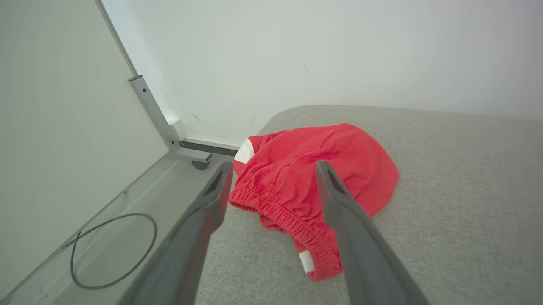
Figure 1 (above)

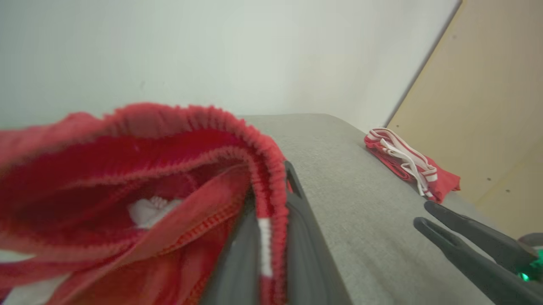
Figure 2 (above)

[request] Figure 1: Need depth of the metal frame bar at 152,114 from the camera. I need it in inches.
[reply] 28.7
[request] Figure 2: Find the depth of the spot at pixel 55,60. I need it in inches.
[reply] 12.0
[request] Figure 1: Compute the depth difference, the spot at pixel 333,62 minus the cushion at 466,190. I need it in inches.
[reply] 10.3
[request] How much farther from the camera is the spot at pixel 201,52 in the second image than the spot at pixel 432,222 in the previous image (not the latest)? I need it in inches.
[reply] 9.5
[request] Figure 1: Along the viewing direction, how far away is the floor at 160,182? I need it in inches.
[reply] 34.1
